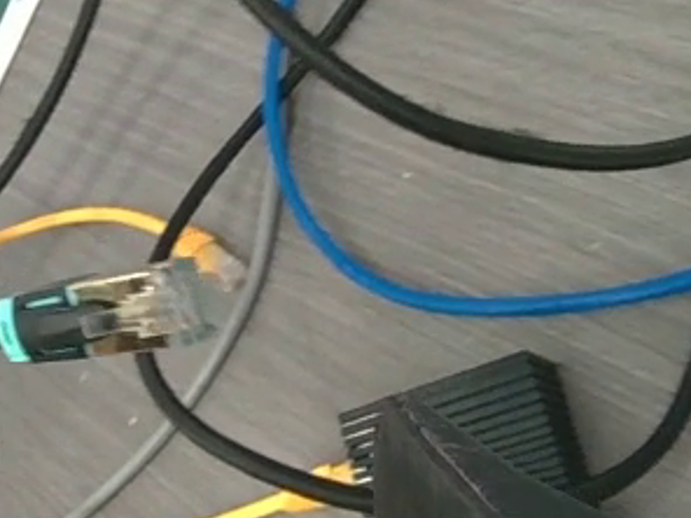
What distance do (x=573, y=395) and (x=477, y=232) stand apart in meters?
0.065

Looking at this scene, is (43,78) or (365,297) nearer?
(365,297)

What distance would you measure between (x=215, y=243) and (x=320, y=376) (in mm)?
70

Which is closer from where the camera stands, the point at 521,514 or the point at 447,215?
the point at 521,514

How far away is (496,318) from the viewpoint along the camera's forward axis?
1.133 ft

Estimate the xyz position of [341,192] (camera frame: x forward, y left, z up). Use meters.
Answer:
(0.386, 0.003, 0.025)

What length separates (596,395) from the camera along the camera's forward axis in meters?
0.324

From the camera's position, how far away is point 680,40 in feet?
1.121

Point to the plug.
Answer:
(143,304)

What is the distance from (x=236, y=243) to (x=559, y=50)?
139 millimetres

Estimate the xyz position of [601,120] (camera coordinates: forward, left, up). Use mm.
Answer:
(346, -81, 45)

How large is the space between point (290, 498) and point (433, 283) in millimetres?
90

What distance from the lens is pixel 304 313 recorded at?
1.244ft

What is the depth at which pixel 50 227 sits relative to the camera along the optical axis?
0.453m

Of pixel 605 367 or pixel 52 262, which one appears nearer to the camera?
pixel 605 367

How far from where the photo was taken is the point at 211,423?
15.17 inches

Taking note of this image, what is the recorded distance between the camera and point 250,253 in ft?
1.305

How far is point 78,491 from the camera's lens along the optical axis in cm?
40.8
